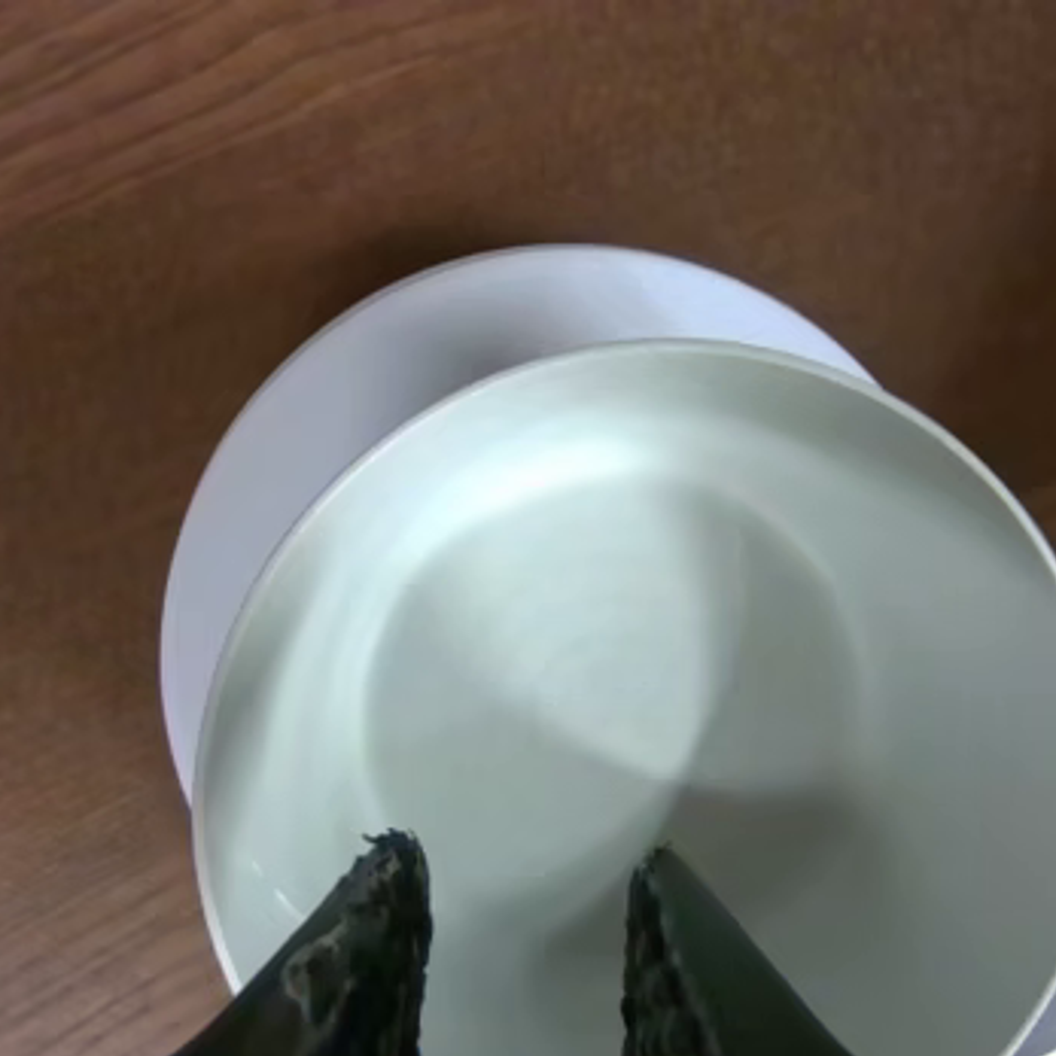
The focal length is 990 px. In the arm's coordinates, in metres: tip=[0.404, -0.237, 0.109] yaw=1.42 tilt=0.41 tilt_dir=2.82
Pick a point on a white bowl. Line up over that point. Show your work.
White bowl: pixel (661, 607)
Spot straight below the gripper: (507, 722)
Offset right in the picture ≈ 0.027 m
Offset up in the picture ≈ 0.020 m
Picture right, in the arm's axes = (cos(yaw), sin(yaw)) = (cos(1.42), sin(1.42)) = (0.150, 0.989)
Picture up, in the arm's axes = (-sin(yaw), cos(yaw)) = (-0.989, 0.150)
Move = offset right × picture right + offset up × picture up = 0.027 × (0.150, 0.989) + 0.020 × (-0.989, 0.150) = (-0.016, 0.030) m
Goal = tip + move = (0.404, -0.237) + (-0.016, 0.030) = (0.388, -0.207) m
Length of the move = √((-0.016)² + 0.030²) = 0.034 m
Already lined up (within 0.02 m)? 0.034 ≥ 0.02, so no
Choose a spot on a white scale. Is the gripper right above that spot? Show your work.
White scale: pixel (494, 308)
Spot straight below the gripper: (507, 722)
Offset right in the picture ≈ -0.003 m
Offset up in the picture ≈ 0.070 m
Picture right, in the arm's axes = (cos(yaw), sin(yaw)) = (cos(1.42), sin(1.42)) = (0.150, 0.989)
Picture up, in the arm's axes = (-sin(yaw), cos(yaw)) = (-0.989, 0.150)
Move = offset right × picture right + offset up × picture up = -0.003 × (0.150, 0.989) + 0.070 × (-0.989, 0.150) = (-0.070, 0.008) m
Goal = tip + move = (0.404, -0.237) + (-0.070, 0.008) = (0.334, -0.229) m
Length of the move = √((-0.070)² + 0.008²) = 0.070 m
Lined up (within 0.02 m)? 0.070 ≥ 0.02, so no
